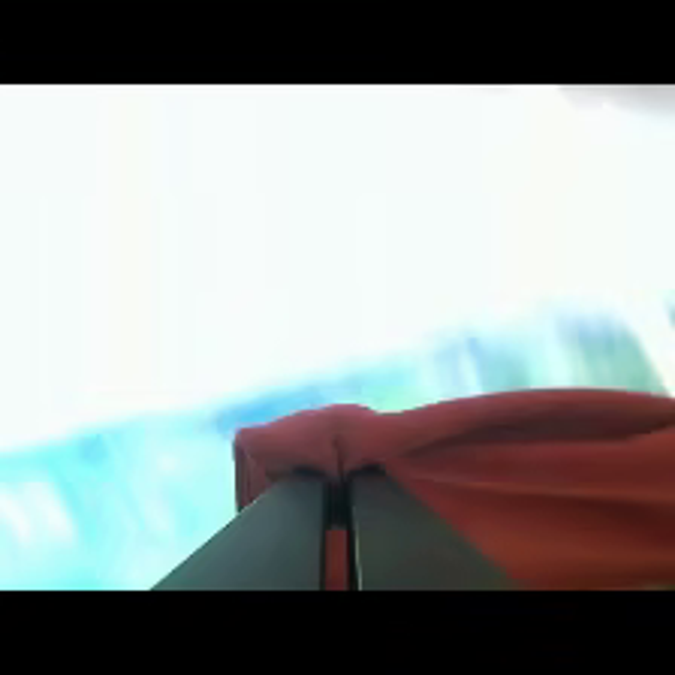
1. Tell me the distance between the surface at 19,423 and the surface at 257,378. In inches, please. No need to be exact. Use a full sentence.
The real-world distance between the surface at 19,423 and the surface at 257,378 is approximately 7 inches.
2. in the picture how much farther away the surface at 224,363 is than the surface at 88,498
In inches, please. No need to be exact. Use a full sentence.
Measured from the camera, the surface at 224,363 sits behind the surface at 88,498 by 3 inches.
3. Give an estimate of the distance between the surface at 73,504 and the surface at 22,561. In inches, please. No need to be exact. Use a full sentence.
In the real scene, the surface at 73,504 and the surface at 22,561 are separated by 2 inches, point to point.
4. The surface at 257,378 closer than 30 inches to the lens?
Yes.
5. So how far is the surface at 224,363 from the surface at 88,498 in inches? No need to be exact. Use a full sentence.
The 3D distance between the surface at 224,363 and the surface at 88,498 comes to 6 inches.
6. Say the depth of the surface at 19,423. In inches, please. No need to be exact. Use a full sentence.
The camera's distance to the surface at 19,423 comes out to 21 inches.
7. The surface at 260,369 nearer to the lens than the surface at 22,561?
No.
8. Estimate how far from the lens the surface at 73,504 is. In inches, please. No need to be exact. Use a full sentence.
In camera coordinates, the surface at 73,504 has a depth of 20 inches.
